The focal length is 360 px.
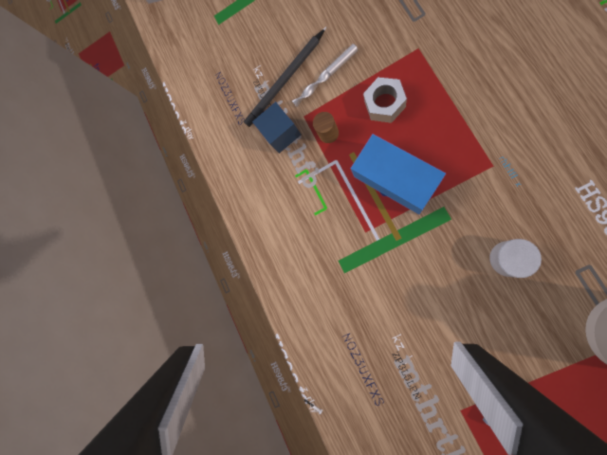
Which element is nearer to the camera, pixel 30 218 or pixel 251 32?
pixel 251 32

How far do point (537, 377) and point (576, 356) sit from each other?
39 mm

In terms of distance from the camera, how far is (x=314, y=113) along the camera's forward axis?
0.413 meters

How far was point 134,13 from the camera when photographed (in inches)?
19.20

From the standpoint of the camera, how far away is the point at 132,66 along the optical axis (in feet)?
4.271

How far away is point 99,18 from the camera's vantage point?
136.0 centimetres

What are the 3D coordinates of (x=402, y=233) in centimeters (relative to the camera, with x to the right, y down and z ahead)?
(10.3, 0.6, 37.7)

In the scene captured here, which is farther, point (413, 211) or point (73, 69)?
point (73, 69)

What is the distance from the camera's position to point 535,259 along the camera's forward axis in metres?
0.319

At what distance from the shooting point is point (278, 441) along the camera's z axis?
101.0 centimetres

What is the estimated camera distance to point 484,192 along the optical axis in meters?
0.363

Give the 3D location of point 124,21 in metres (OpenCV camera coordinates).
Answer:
(-0.654, -0.755, 1.330)

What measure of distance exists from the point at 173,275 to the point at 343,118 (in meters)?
0.700

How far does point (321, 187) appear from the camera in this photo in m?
0.402

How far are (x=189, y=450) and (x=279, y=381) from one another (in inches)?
15.65

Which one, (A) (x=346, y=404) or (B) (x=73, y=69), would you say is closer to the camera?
(A) (x=346, y=404)

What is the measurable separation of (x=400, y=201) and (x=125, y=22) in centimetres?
141.8
